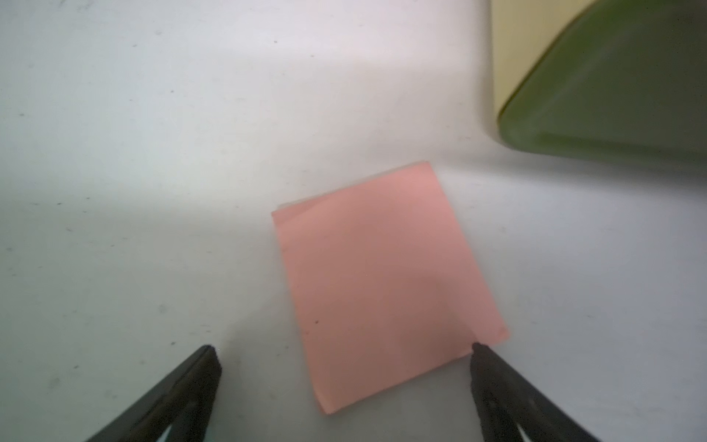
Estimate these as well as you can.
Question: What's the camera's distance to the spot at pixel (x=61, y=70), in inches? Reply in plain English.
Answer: By my estimate, the spot at pixel (x=61, y=70) is 5.2 inches from the camera.

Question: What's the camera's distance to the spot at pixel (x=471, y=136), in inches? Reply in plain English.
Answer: By my estimate, the spot at pixel (x=471, y=136) is 4.7 inches from the camera.

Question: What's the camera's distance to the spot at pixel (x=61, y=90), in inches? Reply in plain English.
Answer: By my estimate, the spot at pixel (x=61, y=90) is 5.1 inches from the camera.

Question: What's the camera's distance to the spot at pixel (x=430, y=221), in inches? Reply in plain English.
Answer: By my estimate, the spot at pixel (x=430, y=221) is 4.3 inches from the camera.

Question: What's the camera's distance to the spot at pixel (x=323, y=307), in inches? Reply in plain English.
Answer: By my estimate, the spot at pixel (x=323, y=307) is 4.0 inches from the camera.

